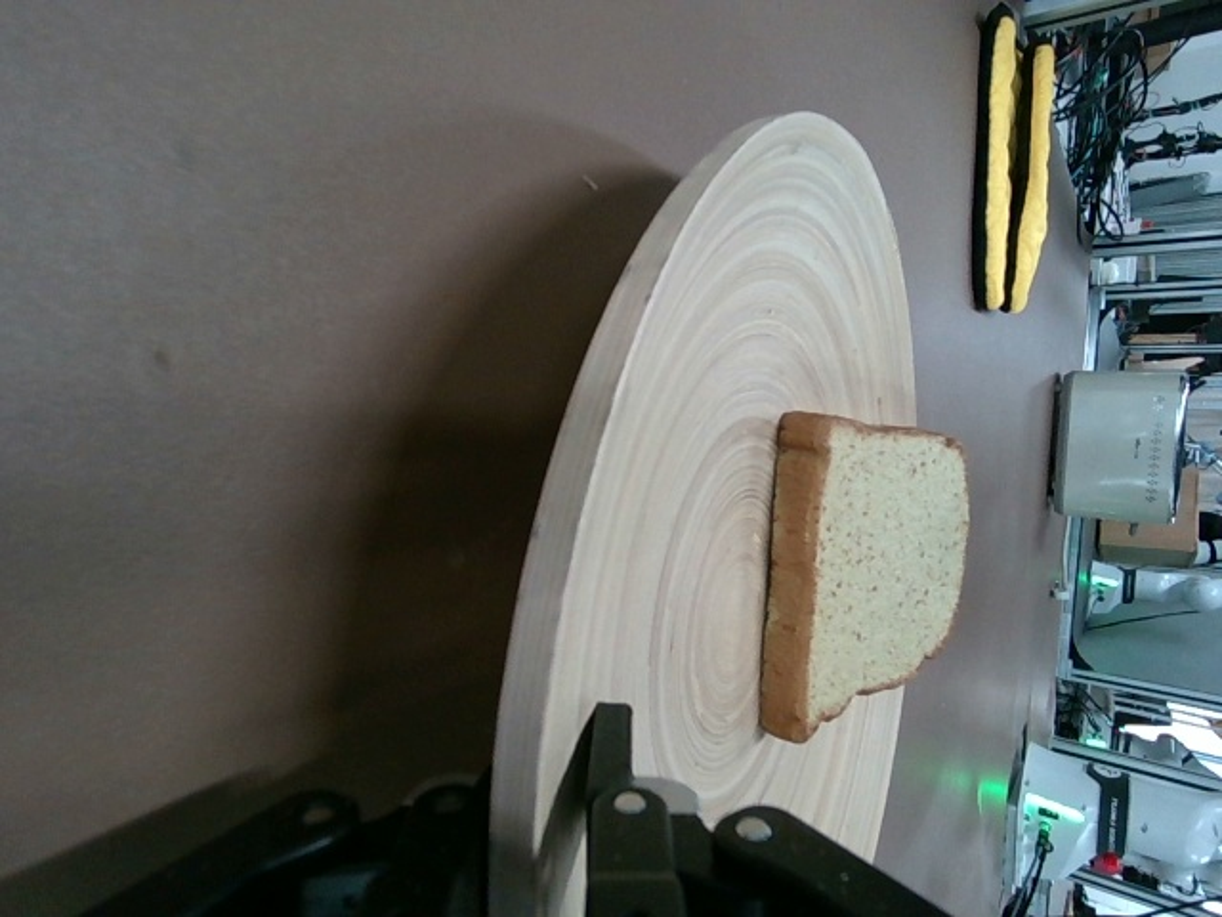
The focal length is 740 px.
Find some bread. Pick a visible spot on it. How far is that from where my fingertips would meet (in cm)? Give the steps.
Where the fingertips would meet: at (570, 746), depth ≈ 16.4 cm
Bread: at (867, 497), depth ≈ 27.0 cm
Forward = object depth − fingertip depth = 27.0 − 16.4 = 10.6 cm
Right of the fingertips ≈ 10.2 cm
Down from the fingertips ≈ -5.1 cm
Straight-line distance = √(forward² + right² + down²) = √(10.6² + 10.2² + (-5.1)²) = 15.6 cm
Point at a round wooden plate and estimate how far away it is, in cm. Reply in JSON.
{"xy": [757, 306], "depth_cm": 21.5}
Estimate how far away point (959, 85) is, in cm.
51.7
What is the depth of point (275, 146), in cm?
12.0
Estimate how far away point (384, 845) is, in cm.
11.1
